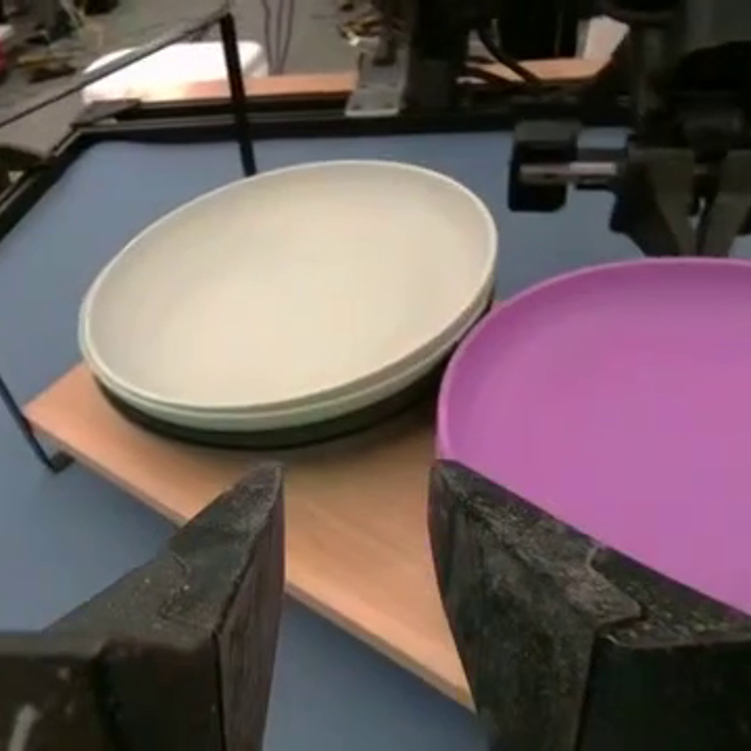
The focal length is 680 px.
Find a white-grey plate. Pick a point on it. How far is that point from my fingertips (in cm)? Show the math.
Where the fingertips would meet: at (357, 499), depth ≈ 11.0 cm
White-grey plate: at (291, 282), depth ≈ 36.3 cm
Ahead = object depth - fingertip depth = 36.3 - 11.0 = 25.3 cm
Right of the fingertips ≈ -1.2 cm
Down from the fingertips ≈ -7.2 cm
Distance = sqrt(ahead^2 + right^2 + down^2) = sqrt(25.3^2 + (-1.2)^2 + (-7.2)^2) = 26.3 cm
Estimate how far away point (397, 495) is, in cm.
28.4
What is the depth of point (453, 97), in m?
0.630
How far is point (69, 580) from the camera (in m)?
0.324
